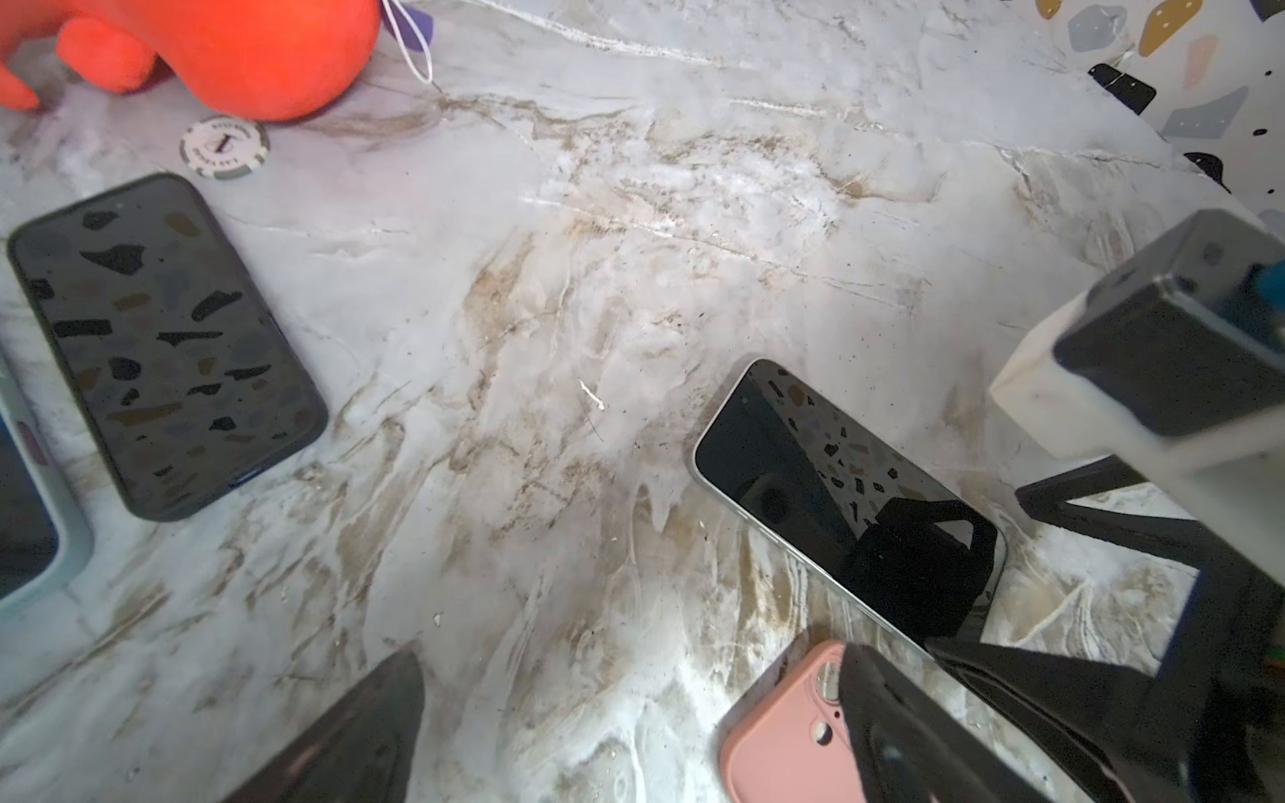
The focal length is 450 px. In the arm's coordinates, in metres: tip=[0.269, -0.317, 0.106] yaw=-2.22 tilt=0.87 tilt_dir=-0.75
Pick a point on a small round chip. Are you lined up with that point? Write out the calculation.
Small round chip: pixel (225, 143)
Spot straight below the gripper: (599, 655)
Offset right in the picture ≈ -0.202 m
Offset up in the picture ≈ 0.230 m
Picture right, in the arm's axes = (cos(yaw), sin(yaw)) = (cos(-2.22), sin(-2.22)) = (-0.605, -0.797)
Picture up, in the arm's axes = (-sin(yaw), cos(yaw)) = (0.797, -0.605)
Move = offset right × picture right + offset up × picture up = -0.202 × (-0.605, -0.797) + 0.230 × (0.797, -0.605) = (0.306, 0.022) m
New position = tip + move = (0.269, -0.317) + (0.306, 0.022) = (0.575, -0.295) m
Length of the move = √(0.306² + 0.022²) = 0.307 m
Lined up (within 0.02 m)? 0.307 ≥ 0.02, so no
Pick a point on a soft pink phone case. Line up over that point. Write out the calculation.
Soft pink phone case: pixel (778, 767)
Spot straight below the gripper: (599, 655)
Offset right in the picture ≈ 0.071 m
Offset up in the picture ≈ -0.038 m
Picture right, in the arm's axes = (cos(yaw), sin(yaw)) = (cos(-2.22), sin(-2.22)) = (-0.605, -0.797)
Picture up, in the arm's axes = (-sin(yaw), cos(yaw)) = (0.797, -0.605)
Move = offset right × picture right + offset up × picture up = 0.071 × (-0.605, -0.797) + (-0.038) × (0.797, -0.605) = (-0.073, -0.034) m
New position = tip + move = (0.269, -0.317) + (-0.073, -0.034) = (0.196, -0.351) m
Length of the move = √((-0.073)² + (-0.034)²) = 0.081 m
Lined up before moving (within 0.02 m)? 0.081 ≥ 0.02, so no
